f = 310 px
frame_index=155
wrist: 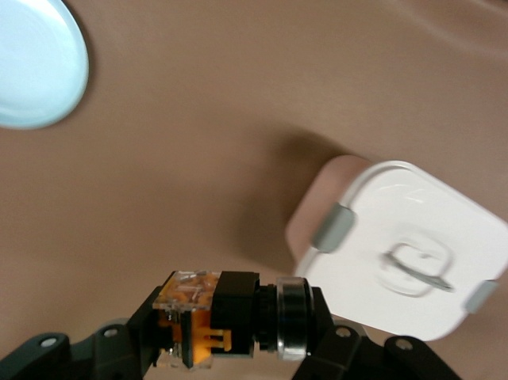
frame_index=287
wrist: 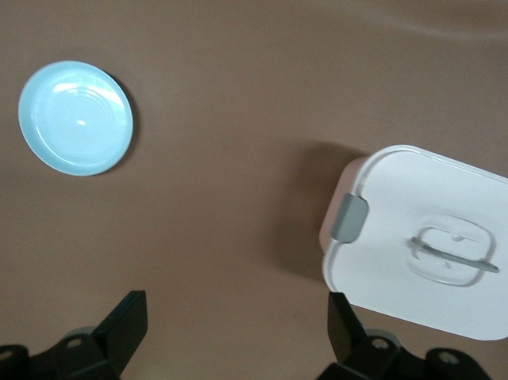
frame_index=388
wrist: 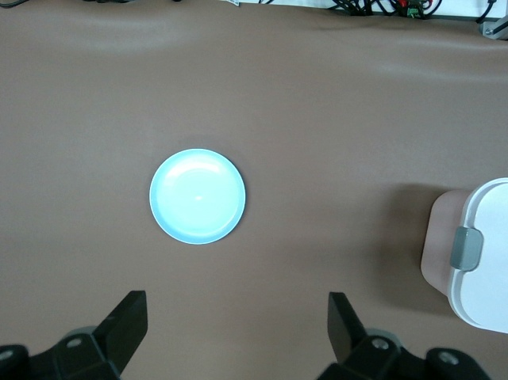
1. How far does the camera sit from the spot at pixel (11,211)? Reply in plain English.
Estimated at 61.5 cm.
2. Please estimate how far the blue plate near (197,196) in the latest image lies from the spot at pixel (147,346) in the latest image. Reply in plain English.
Estimated: 32.8 cm.
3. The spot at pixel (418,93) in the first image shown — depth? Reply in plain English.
About 51.3 cm from the camera.
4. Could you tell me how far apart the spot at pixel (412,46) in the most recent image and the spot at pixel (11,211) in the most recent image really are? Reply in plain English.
It comes to 86.6 cm.
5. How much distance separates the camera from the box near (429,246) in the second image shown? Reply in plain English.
It's roughly 42.6 cm from the lens.
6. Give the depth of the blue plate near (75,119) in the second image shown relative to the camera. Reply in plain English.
It's 52.1 cm away.
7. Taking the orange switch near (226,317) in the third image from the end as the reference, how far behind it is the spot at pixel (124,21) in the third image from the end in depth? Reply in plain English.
by 27.4 cm
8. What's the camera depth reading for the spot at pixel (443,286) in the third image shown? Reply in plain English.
51.9 cm or so.
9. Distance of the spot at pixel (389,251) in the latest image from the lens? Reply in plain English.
Roughly 61.8 cm.
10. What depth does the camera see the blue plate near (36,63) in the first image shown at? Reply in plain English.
I'd say 38.8 cm.
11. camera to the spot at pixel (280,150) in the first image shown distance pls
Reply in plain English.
50.1 cm, roughly.
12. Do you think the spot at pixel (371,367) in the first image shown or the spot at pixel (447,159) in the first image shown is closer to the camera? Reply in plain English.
The spot at pixel (371,367) in the first image shown.
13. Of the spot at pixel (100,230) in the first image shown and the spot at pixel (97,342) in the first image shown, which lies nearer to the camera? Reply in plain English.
Going with the spot at pixel (97,342) in the first image shown.
